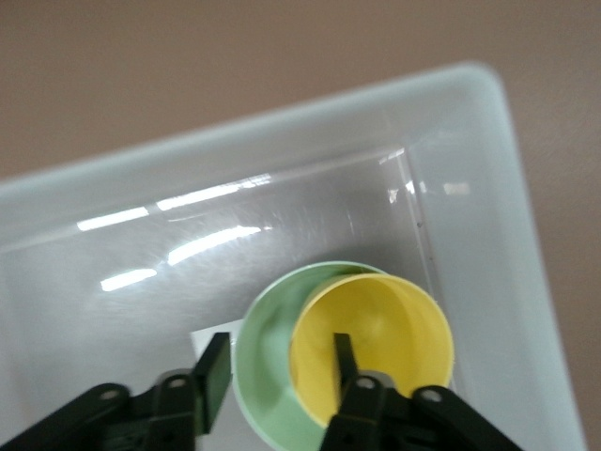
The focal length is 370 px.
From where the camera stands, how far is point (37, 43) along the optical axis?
24.5 cm

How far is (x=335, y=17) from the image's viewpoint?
252mm

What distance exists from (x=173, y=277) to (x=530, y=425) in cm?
23.4

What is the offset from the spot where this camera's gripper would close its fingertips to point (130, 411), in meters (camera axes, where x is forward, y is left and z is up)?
(-0.056, 0.042, 0.008)

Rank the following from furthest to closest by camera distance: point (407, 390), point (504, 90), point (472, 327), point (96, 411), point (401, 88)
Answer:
point (504, 90), point (472, 327), point (407, 390), point (401, 88), point (96, 411)

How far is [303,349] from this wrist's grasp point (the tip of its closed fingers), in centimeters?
3.0

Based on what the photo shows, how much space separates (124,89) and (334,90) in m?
0.145

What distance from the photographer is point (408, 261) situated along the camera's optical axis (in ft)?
0.842

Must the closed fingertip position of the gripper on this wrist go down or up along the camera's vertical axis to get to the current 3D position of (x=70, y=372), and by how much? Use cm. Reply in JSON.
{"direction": "down", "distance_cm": 3.6}

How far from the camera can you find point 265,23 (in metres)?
0.250

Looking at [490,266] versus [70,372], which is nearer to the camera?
[490,266]

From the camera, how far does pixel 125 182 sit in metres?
0.180

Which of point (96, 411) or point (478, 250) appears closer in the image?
point (96, 411)

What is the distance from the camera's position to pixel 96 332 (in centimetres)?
24.9

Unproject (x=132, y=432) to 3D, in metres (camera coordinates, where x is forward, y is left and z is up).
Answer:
(0.104, 0.049, -0.058)

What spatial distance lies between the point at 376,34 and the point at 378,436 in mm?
251

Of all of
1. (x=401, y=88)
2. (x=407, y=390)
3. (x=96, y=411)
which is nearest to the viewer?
(x=96, y=411)

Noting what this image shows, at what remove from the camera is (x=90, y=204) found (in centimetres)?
21.0

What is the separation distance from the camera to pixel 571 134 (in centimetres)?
25.9

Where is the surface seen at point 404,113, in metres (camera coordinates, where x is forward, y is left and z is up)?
(0.180, -0.050, 0.058)

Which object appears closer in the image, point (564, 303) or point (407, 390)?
point (407, 390)

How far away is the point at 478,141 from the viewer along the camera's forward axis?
0.173 meters

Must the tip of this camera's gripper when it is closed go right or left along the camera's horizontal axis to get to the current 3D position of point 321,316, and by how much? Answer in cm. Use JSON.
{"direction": "right", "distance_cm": 2.2}

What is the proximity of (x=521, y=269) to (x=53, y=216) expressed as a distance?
0.854 ft

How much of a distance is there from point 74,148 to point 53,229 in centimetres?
5.7

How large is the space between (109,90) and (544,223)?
32.0cm

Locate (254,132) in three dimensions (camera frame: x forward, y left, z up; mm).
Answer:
(151, 20, 40)
